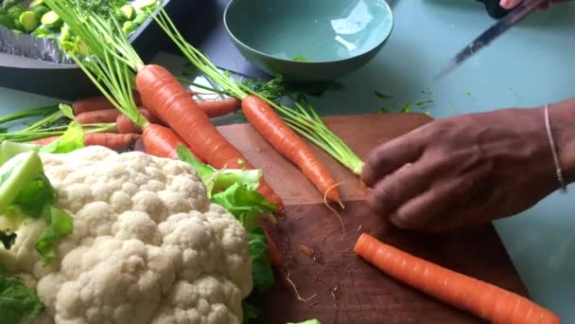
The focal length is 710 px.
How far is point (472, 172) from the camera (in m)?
0.497
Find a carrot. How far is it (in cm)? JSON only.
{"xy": [191, 121], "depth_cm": 59.1}
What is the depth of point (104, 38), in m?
0.626
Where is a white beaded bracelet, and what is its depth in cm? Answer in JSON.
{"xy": [554, 151], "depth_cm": 50.1}
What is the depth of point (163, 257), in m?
0.424
